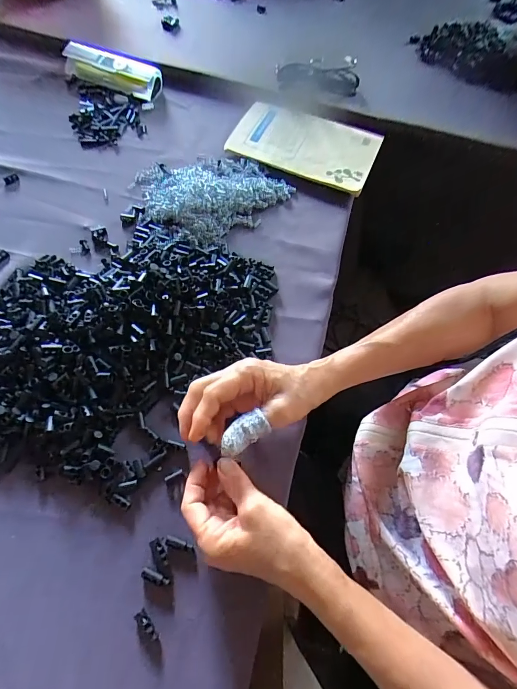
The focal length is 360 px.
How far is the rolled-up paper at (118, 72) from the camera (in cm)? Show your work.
Edges: (62, 53), (162, 88)
Real size ≈ 16.8 cm
Size in the image = sqrt((162 - 62)^2 + (88 - 53)^2) = 106 px
Distance from the camera = focal length * real size / size in the image = 360 * 16.8 / 106 = 57.1 cm
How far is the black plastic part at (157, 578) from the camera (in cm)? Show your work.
Edges: (141, 571), (169, 584)
Real size ≈ 2.6 cm
Size in the image = sqrt((169 - 141)^2 + (584 - 571)^2) = 31 px
Distance from the camera = focal length * real size / size in the image = 360 * 2.6 / 31 = 30.2 cm
